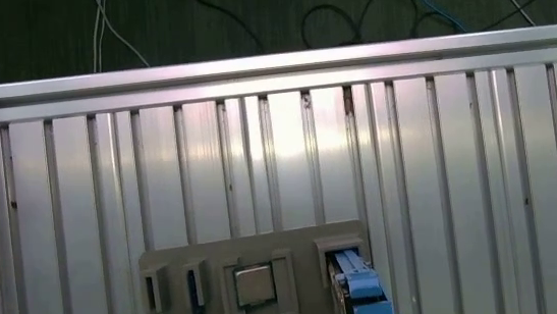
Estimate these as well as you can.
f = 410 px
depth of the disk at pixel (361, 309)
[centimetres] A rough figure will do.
Somewhere near 22 centimetres.
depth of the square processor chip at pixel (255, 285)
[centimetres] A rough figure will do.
Somewhere near 36 centimetres.
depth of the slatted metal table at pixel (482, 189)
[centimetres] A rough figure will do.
Somewhere near 39 centimetres.
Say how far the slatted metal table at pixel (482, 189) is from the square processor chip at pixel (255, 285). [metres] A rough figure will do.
Roughly 0.23 metres.
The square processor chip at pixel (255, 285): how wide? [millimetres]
Looks like 32 millimetres.
